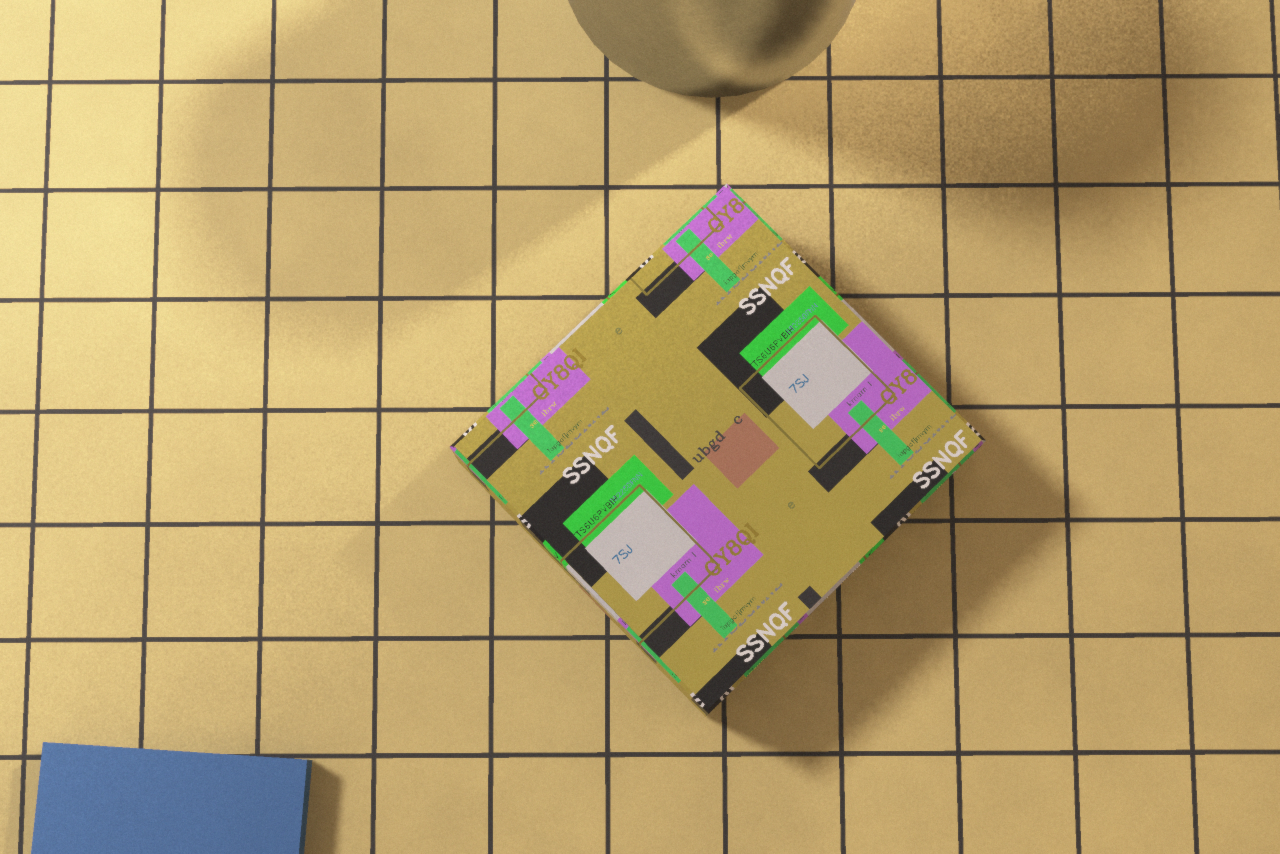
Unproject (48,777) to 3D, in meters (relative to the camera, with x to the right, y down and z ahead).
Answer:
(-0.132, 0.078, 0.495)

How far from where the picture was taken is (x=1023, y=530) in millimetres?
511

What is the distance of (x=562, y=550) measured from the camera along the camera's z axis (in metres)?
0.483

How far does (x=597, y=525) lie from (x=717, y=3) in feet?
0.376

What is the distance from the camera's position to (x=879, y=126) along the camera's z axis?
526 mm

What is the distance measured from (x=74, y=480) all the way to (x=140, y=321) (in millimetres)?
40

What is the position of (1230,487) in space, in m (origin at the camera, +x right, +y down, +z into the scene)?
(0.136, 0.014, 0.512)

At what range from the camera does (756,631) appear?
48.0cm

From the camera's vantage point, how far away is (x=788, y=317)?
491 mm

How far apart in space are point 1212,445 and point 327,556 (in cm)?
20.6

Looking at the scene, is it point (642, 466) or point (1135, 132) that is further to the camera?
point (1135, 132)

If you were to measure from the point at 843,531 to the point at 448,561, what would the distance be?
92mm

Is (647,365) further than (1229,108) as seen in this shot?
No

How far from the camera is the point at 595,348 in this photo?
490 millimetres

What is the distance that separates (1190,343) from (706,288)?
0.383 feet

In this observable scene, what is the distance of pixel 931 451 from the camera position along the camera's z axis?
0.486 m

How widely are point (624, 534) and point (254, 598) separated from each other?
3.54 inches

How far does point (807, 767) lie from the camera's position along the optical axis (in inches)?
19.78

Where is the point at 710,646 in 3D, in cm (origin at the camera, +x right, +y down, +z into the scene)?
(1.5, 4.7, 48.0)

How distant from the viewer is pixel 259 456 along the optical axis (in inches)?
20.24

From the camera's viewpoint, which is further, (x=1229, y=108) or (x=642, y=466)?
(x=1229, y=108)
